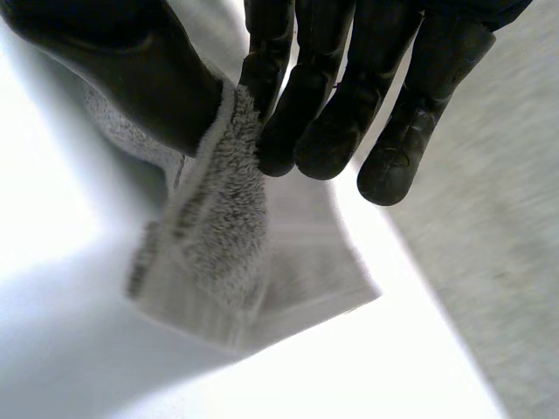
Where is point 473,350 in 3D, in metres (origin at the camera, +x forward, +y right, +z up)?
(0.543, 0.314, -0.229)

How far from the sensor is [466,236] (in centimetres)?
54.3

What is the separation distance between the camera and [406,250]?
1.956ft

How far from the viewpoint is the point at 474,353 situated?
542mm

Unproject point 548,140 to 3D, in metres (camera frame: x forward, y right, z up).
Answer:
(0.479, 0.382, 0.094)

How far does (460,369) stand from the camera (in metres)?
0.491

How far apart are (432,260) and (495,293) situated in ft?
0.329

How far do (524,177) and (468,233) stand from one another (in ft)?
0.367

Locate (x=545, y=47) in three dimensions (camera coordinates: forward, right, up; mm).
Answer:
(477, 376, 223)

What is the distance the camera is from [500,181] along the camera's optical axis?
0.514m

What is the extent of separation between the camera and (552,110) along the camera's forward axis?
0.475 meters

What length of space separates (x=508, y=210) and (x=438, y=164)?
0.124 metres

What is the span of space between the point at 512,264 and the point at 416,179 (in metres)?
0.191

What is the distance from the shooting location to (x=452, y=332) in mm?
540

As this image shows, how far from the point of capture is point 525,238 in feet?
1.634

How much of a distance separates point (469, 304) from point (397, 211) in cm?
18.5

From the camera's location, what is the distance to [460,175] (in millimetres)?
545

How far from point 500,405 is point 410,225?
0.994 feet
